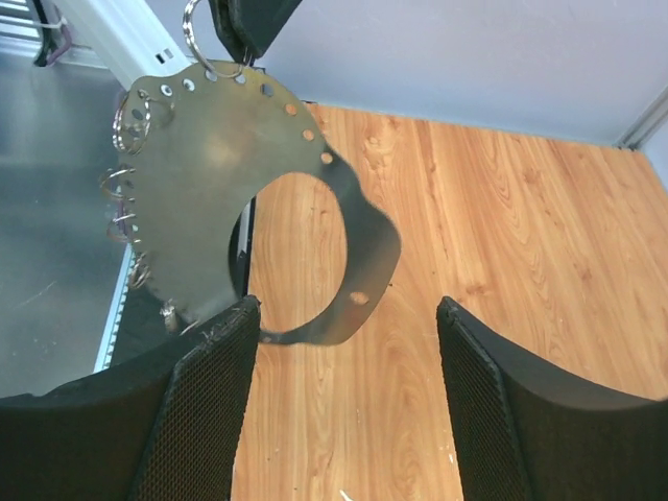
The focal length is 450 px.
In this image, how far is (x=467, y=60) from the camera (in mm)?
717

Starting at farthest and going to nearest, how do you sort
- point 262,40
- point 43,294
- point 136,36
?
1. point 43,294
2. point 136,36
3. point 262,40

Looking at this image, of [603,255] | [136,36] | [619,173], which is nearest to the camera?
[136,36]

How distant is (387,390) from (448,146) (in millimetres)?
417

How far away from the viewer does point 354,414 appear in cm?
45.1

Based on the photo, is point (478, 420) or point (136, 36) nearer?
point (478, 420)

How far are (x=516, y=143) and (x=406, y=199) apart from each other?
0.270 m

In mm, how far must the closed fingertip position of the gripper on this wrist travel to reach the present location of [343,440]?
331

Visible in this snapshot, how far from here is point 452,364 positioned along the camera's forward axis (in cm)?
11.7

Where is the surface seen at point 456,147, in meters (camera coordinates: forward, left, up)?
(0.715, -0.200, 0.167)

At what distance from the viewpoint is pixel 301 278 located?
53.0 centimetres

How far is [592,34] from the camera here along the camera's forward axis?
68.1 centimetres

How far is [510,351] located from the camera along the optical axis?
95 millimetres

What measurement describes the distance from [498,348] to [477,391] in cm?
1.1

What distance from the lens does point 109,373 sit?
84 millimetres

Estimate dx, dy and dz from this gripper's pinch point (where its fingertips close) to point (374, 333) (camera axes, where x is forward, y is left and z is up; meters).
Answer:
(0.356, -0.041, -0.075)

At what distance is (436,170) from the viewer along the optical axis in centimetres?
67.7

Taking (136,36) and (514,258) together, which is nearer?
(136,36)

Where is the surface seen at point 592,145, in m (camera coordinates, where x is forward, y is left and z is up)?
(0.796, -0.480, 0.195)

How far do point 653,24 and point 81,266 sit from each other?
87.4cm

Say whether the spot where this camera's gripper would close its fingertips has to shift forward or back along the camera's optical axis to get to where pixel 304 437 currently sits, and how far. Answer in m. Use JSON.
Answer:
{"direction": "forward", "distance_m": 0.282}

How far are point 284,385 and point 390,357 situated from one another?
119 mm

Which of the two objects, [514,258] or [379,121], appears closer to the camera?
[514,258]

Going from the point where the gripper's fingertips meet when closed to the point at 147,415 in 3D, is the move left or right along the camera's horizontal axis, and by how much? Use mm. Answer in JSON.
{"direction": "left", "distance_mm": 34}

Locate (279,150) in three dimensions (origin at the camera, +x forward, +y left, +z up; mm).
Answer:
(153, 18, 34)

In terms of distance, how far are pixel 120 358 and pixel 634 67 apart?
877 millimetres

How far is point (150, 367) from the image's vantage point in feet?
0.289
